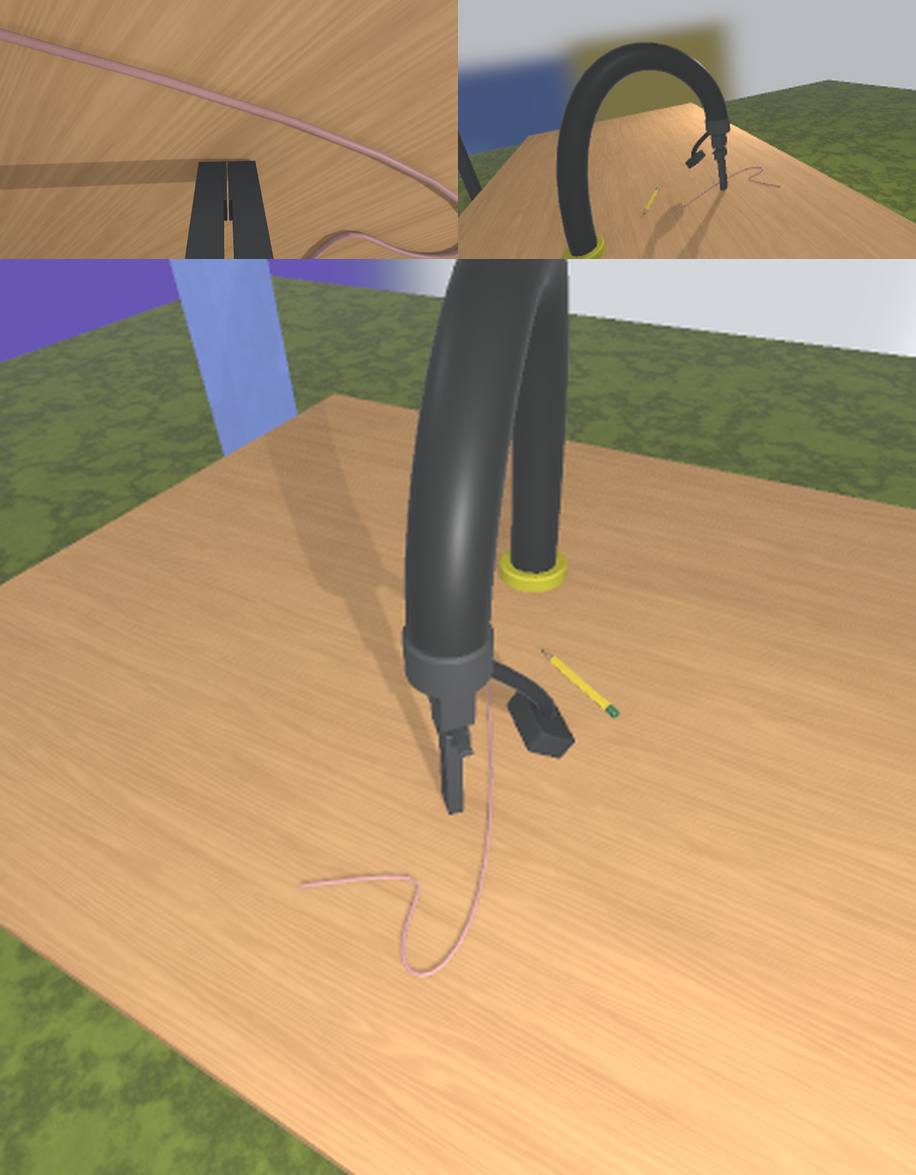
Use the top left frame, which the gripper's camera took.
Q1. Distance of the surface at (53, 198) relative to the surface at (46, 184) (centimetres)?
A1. Around 1.1 centimetres.

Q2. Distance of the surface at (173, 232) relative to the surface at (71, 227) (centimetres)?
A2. Around 6.6 centimetres.

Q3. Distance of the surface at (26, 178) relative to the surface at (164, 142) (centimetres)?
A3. Around 8.1 centimetres.

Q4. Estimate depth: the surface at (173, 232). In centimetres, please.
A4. Around 13.7 centimetres.

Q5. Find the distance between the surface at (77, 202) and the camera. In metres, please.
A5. Around 0.121 metres.

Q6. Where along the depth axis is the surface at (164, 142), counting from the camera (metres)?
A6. Around 0.096 metres.

